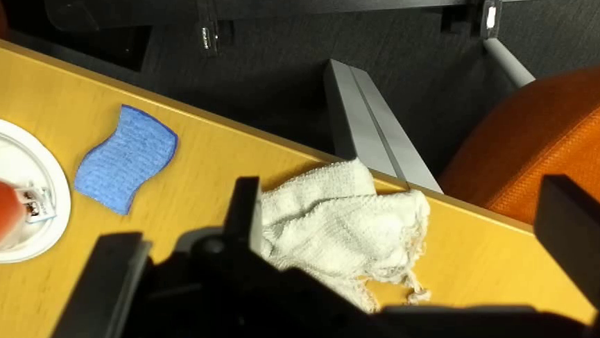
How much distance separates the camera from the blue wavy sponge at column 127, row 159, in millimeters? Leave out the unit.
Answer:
539
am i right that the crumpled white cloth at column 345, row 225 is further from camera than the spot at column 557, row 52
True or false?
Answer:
false
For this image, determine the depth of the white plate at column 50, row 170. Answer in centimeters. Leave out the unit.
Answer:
55.3
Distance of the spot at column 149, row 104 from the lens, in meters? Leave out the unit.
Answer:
0.528
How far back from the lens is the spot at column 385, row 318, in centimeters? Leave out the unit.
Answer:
9.4
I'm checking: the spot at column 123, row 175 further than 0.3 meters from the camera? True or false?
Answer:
true
